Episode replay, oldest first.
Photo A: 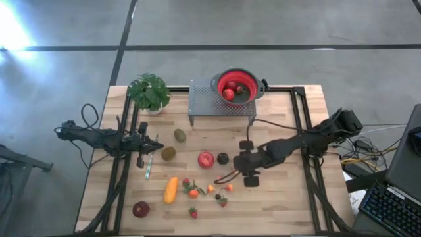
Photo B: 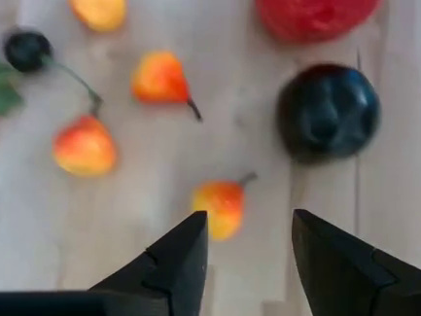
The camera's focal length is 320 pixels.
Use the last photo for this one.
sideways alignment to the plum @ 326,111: right 1.6in
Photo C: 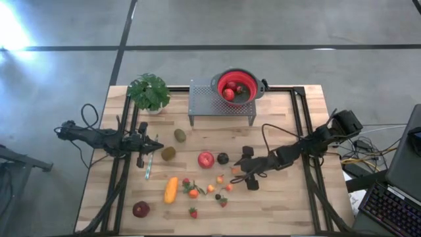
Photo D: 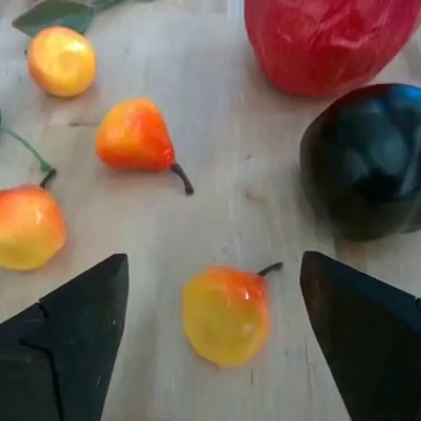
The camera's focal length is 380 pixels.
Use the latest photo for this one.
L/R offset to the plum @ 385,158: right 2.1in
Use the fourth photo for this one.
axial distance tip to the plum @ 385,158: 1.0in
